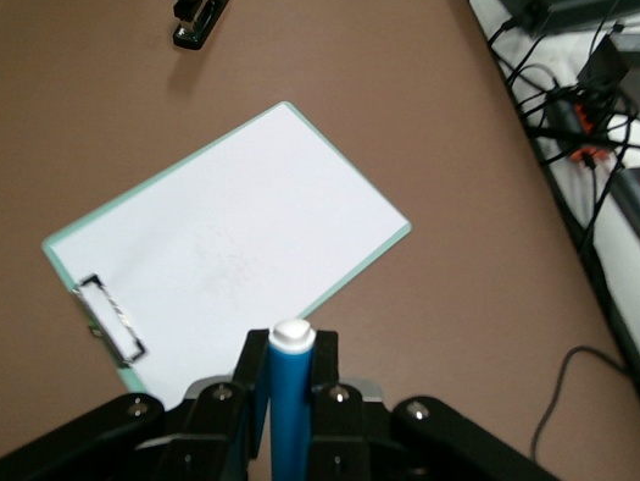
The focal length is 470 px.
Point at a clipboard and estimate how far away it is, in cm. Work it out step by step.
Position in the image: (232, 243)
Edge pixels: (93, 332), (355, 169)
Span in pixels = √((355 - 93)² + (332 - 169)²) = 309 px
Actual span ≈ 31.0 cm
Distance from the camera = focal length × actual span / span in pixels = 470 × 31.0 / 309 = 47.2 cm
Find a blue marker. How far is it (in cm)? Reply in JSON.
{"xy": [291, 339], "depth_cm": 14.1}
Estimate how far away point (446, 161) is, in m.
0.558
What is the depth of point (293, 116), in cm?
57.1
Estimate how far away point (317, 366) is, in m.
0.134
